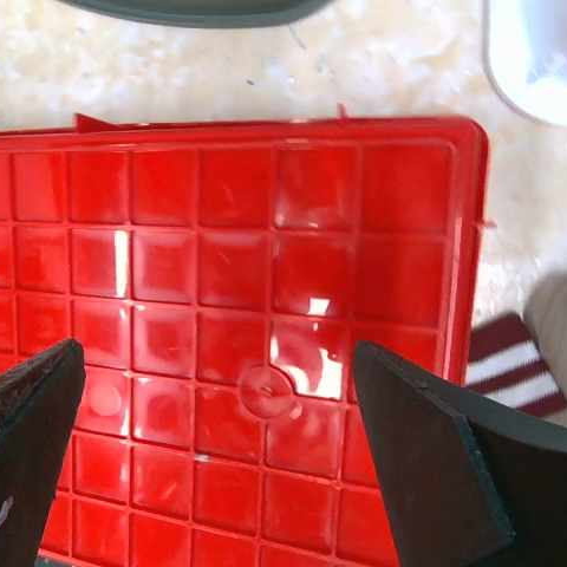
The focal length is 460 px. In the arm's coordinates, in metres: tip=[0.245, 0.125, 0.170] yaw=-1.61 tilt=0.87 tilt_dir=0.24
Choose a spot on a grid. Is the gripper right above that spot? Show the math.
Grid: at (214, 350)
Where the gripper would land: (275, 320)
Error right in the picture ~ -0.032 m
Error up in the picture ~ -0.017 m
Picture right, in the arm's axes = (cos(yaw), sin(yaw)) = (cos(-1.61), sin(-1.61)) = (-0.039, -0.999)
Picture up, in the arm's axes = (-sin(yaw), cos(yaw)) = (0.999, -0.039)
Move = error right * picture right + error up * picture up = -0.032 * (-0.039, -0.999) + (-0.017) * (0.999, -0.039) = (-0.016, 0.033) m
Target = tip + move = (0.245, 0.125) + (-0.016, 0.033) = (0.229, 0.158) m
Length of the move = sqrt((-0.016)**2 + 0.033**2) = 0.037 m
Lined up (within 0.02 m)? 0.037 >= 0.02, so no
